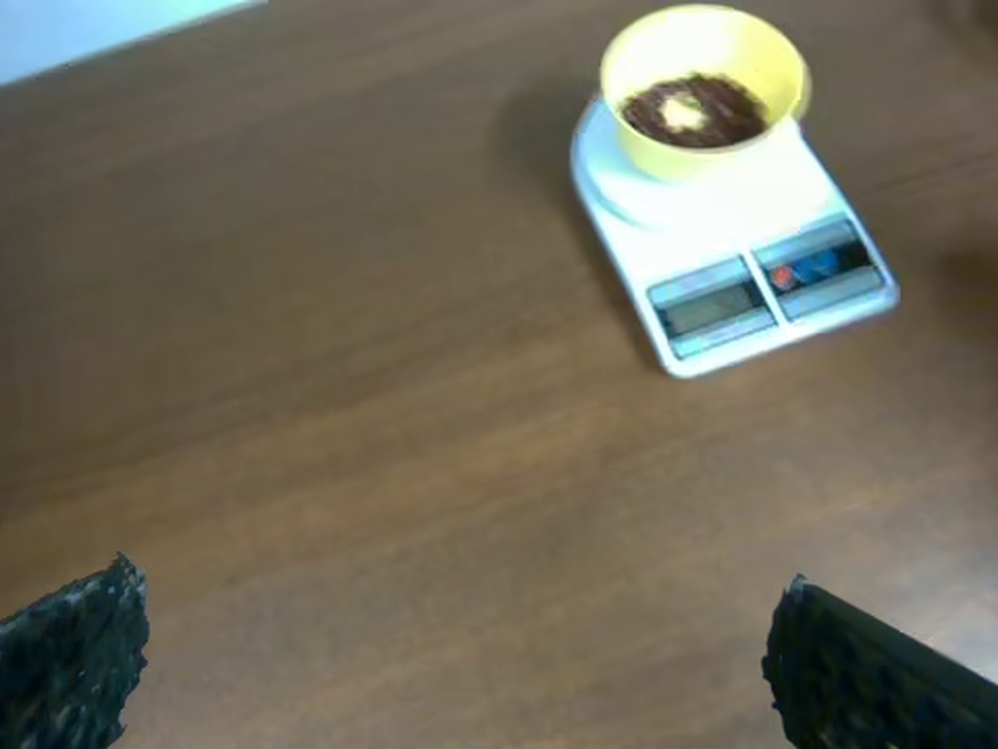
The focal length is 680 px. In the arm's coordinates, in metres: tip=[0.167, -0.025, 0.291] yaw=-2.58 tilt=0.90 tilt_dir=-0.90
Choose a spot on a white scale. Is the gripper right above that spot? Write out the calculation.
White scale: at (747, 259)
Spot straight below the gripper: (537, 669)
Gap right in the picture: about 0.142 m
Gap up in the picture: about 0.240 m
Picture right, in the arm's axes = (cos(yaw), sin(yaw)) = (cos(-2.58), sin(-2.58)) = (-0.846, -0.533)
Picture up, in the arm's axes = (-sin(yaw), cos(yaw)) = (0.533, -0.846)
Move = gap right * picture right + gap up * picture up = 0.142 * (-0.846, -0.533) + 0.240 * (0.533, -0.846) = (0.008, -0.279) m
Target = tip + move = (0.167, -0.025) + (0.008, -0.279) = (0.175, -0.304) m
Distance to move = sqrt(0.008^2 + (-0.279)^2) = 0.279 m
Lined up (within 0.02 m)? 0.279 >= 0.02, so no
